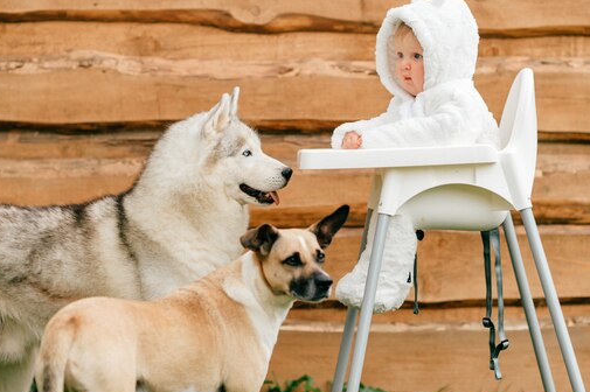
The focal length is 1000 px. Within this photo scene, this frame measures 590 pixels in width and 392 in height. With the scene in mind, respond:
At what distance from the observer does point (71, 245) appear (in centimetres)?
418

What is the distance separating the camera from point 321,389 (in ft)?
16.6

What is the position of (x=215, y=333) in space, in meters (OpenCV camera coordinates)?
(-0.27, 0.47, 3.43)

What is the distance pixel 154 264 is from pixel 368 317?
3.97 feet

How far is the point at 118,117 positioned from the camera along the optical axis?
4.86 m

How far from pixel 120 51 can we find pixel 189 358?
2.06 m

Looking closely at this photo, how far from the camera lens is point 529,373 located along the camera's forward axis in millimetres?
5093

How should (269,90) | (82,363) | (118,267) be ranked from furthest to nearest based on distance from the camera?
(269,90)
(118,267)
(82,363)

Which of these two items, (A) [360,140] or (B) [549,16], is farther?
(B) [549,16]

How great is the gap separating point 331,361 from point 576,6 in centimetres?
217

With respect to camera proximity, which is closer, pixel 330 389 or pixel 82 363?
pixel 82 363

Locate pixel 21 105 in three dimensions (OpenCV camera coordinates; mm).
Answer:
(-1328, -440, 4829)

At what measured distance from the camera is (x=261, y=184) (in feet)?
13.6

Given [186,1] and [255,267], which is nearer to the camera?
[255,267]

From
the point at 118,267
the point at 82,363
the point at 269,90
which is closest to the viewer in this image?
the point at 82,363

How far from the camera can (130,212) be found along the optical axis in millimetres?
4218

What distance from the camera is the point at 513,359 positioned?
5.08 m

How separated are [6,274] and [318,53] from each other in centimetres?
187

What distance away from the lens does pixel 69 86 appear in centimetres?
483

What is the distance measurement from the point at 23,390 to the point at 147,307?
1472 millimetres

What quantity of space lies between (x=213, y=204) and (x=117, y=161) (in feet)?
3.12

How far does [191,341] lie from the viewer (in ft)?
10.9

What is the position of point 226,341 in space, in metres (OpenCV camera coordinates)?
(-0.24, 0.50, 3.45)
